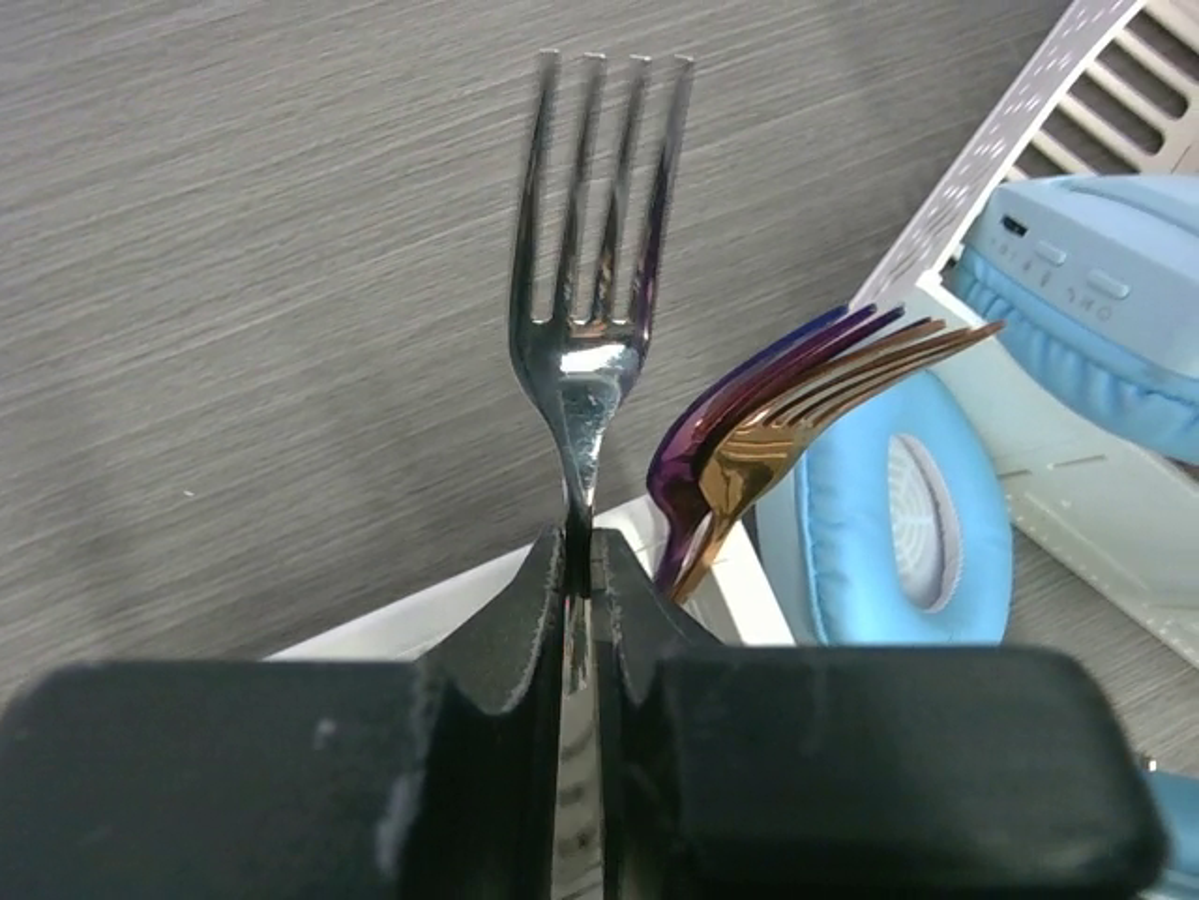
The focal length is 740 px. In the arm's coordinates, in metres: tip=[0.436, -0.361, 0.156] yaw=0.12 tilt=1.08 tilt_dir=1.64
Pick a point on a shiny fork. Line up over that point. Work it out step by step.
Shiny fork: at (759, 450)
Where the gripper would land: (556, 573)
Offset right in the image ≈ 0.030 m
Offset up in the image ≈ 0.016 m
Image right, in the arm's axes = (cos(yaw), sin(yaw)) = (cos(0.12), sin(0.12)) = (0.993, 0.120)
Image up, in the arm's axes = (-sin(yaw), cos(yaw)) = (-0.120, 0.993)
Move = offset right · image right + offset up · image up = 0.030 · (0.993, 0.120) + 0.016 · (-0.120, 0.993) = (0.028, 0.019) m
Goal = tip + move = (0.436, -0.361) + (0.028, 0.019) = (0.464, -0.342) m
Distance to move = √(0.028² + 0.019²) = 0.034 m
Lined up before moving (within 0.02 m)? 0.034 ≥ 0.02, so no
